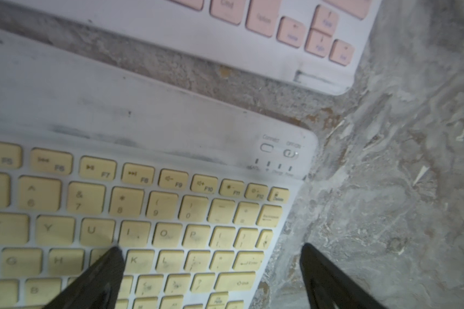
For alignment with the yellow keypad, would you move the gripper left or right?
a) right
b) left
b
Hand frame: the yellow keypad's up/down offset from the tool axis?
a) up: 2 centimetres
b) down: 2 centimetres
a
